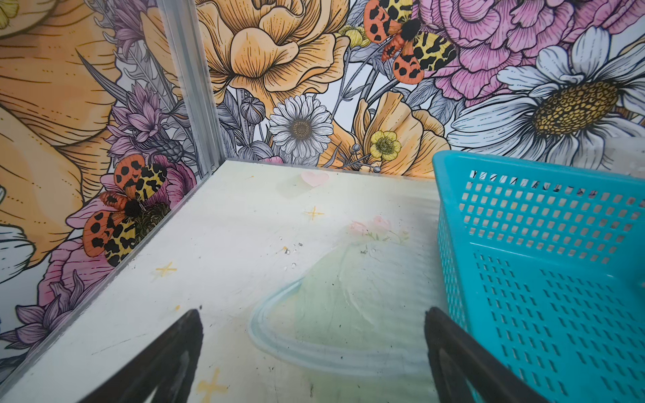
in-plane offset from the tool axis to the yellow cross located at 205,387: Left 0.08 metres, down 0.12 metres.
the teal basket located at 543,228 lateral position vs fingertips: Right 0.28 metres.
the yellow cross located at 205,387 approach depth from fingertips: 0.04 metres.
fingertip plane to the teal basket located at 543,228: 0.16 metres.
